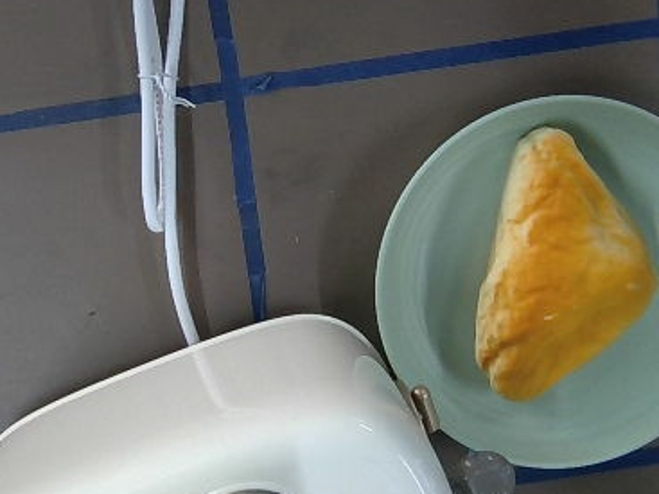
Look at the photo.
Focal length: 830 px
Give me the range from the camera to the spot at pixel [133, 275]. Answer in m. Roughly 0.450 m.
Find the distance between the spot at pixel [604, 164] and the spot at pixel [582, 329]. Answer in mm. roughly 92 mm
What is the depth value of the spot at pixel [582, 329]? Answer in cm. Depth: 44.1 cm.
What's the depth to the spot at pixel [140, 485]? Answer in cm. The depth is 30.5 cm.
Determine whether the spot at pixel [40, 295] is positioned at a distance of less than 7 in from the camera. no
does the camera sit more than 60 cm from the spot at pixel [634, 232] no
